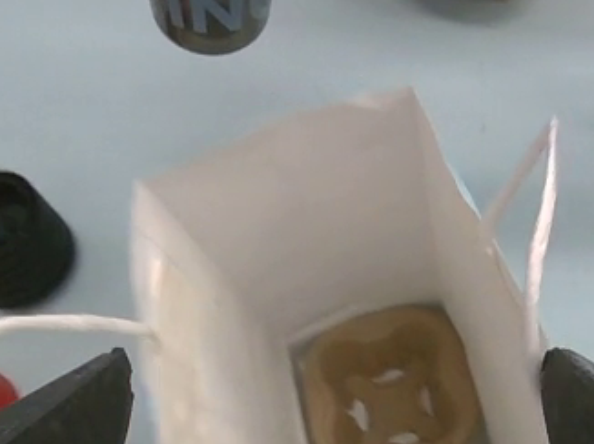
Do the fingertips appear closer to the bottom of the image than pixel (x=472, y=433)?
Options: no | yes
no

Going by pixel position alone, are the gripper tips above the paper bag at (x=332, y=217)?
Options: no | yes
no

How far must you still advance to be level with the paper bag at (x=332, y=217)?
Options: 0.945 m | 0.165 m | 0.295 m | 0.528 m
0.165 m

